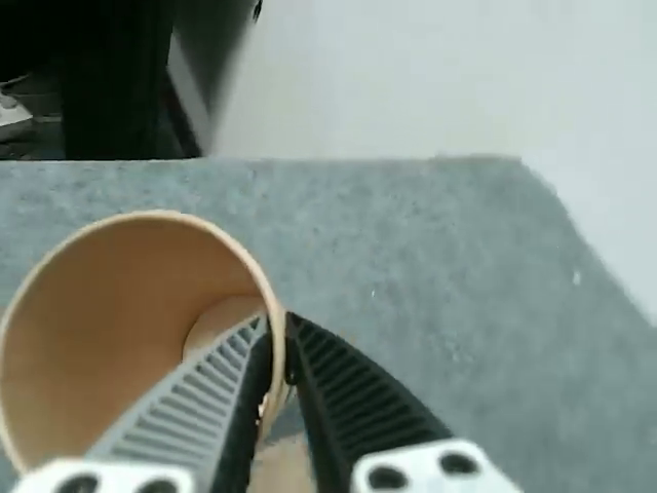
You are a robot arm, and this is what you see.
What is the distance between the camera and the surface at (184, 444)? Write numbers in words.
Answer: eight centimetres
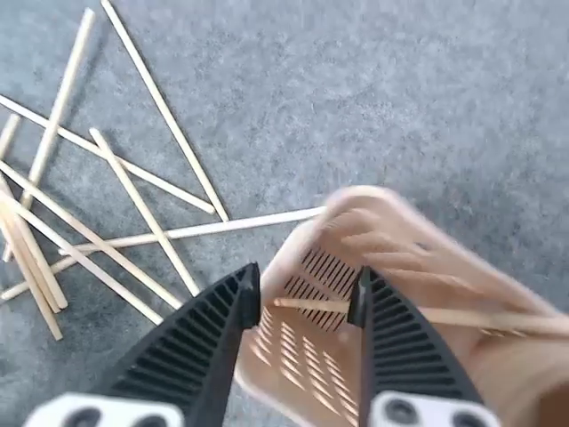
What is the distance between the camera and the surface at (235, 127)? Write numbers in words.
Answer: thirty centimetres
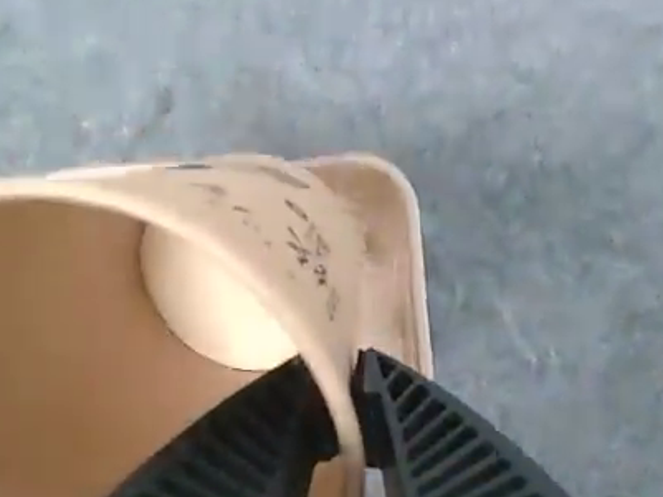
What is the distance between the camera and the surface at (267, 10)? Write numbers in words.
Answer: thirty-nine centimetres
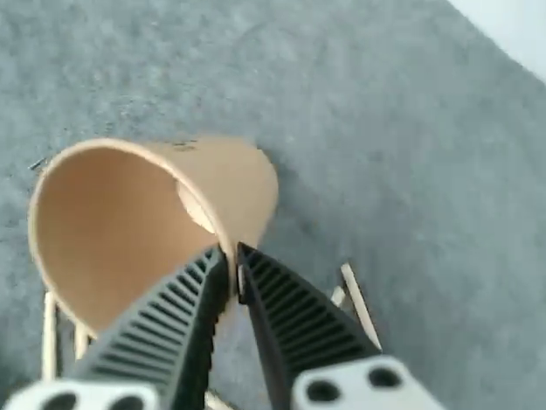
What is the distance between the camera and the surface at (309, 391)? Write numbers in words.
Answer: seven centimetres
